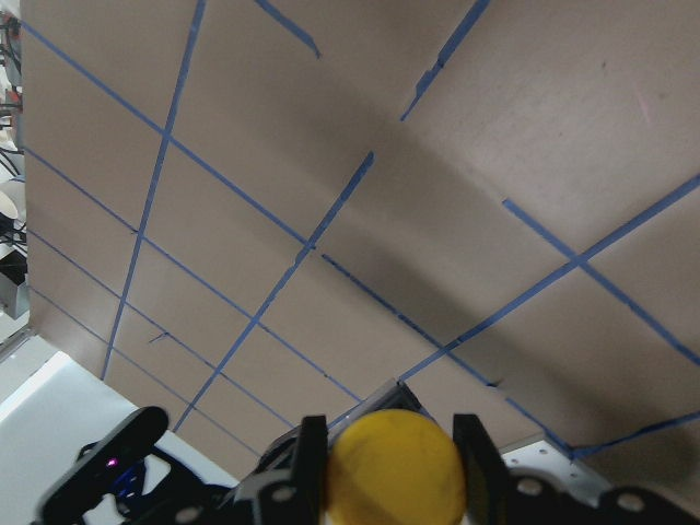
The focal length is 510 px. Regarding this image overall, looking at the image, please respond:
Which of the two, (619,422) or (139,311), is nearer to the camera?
(619,422)

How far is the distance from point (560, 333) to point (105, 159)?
679 millimetres

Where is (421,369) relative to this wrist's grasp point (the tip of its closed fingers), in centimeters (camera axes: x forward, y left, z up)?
(59.7, -9.1, -10.1)

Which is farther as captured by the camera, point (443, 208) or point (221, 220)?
point (221, 220)

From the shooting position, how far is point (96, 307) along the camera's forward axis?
1095 millimetres

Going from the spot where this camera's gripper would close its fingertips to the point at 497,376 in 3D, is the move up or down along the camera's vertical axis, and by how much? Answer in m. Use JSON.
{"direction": "down", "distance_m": 0.099}

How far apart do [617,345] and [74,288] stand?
102.5 centimetres

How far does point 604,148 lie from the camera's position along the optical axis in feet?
1.478

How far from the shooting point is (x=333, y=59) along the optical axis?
19.96 inches

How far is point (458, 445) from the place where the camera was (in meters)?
0.147

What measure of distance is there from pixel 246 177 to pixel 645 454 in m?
0.639

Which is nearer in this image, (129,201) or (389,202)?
(389,202)

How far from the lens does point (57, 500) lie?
0.876 ft

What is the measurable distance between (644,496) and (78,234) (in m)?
1.009

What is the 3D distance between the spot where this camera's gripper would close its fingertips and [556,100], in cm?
38.3

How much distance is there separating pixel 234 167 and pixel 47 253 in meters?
0.607

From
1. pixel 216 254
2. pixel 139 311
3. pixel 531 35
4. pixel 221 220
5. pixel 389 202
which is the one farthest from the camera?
pixel 139 311

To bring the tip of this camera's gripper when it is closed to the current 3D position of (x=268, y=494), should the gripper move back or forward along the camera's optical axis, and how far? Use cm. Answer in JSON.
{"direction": "back", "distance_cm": 4.9}

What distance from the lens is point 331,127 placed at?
0.557m

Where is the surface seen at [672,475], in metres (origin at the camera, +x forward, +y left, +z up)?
(0.672, -0.425, -0.283)

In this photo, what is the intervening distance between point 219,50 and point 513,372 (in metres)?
0.537

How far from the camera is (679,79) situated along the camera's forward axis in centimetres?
39.3

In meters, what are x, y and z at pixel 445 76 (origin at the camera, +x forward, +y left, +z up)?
(0.470, -0.086, 0.172)

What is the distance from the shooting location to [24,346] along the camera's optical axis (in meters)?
1.415

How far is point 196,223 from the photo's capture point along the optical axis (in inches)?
30.21

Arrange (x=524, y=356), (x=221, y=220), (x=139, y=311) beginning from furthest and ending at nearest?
(x=139, y=311), (x=221, y=220), (x=524, y=356)

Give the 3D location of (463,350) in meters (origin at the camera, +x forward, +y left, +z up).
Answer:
(0.693, -0.151, -0.120)
